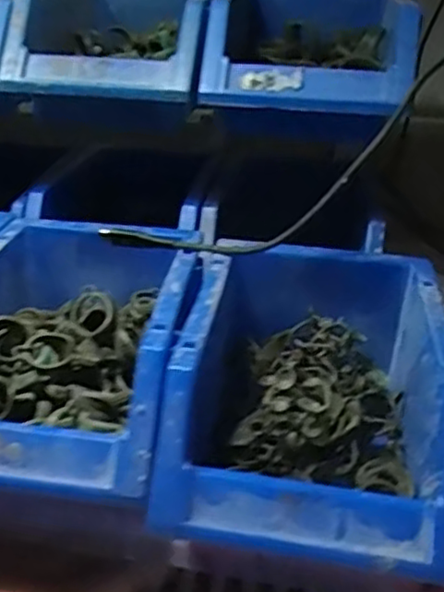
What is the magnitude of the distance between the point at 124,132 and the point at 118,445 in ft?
1.09

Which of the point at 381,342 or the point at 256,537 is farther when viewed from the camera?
the point at 381,342

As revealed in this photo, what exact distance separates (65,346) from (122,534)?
0.10 m

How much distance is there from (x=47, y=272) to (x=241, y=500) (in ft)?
0.69

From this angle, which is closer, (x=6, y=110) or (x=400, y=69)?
(x=400, y=69)

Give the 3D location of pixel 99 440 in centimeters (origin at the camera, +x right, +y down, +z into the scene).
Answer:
(-5.2, 6.1, 28.0)

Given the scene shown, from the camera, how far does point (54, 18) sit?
0.45 metres

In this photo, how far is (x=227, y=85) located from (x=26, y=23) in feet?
0.44

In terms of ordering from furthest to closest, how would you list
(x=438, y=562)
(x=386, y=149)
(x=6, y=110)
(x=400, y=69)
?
(x=386, y=149) > (x=6, y=110) > (x=400, y=69) > (x=438, y=562)

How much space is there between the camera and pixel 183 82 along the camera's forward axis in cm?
39.9

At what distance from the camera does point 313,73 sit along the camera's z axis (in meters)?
0.39

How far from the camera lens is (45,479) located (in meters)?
0.28

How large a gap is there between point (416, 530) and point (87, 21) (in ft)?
1.37

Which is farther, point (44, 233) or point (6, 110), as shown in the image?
point (6, 110)

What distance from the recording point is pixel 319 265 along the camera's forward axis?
1.248 feet

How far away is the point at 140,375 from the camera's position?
0.28m

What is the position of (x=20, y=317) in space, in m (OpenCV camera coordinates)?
(-0.109, 0.012, 0.358)

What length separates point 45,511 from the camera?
0.30 meters

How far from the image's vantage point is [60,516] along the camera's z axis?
0.30 meters

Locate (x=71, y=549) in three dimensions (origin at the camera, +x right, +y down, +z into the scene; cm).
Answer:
(-6.8, 11.4, 30.1)

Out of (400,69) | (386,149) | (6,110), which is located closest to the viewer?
(400,69)

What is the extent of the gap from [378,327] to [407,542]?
0.16 meters

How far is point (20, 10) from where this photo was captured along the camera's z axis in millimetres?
405
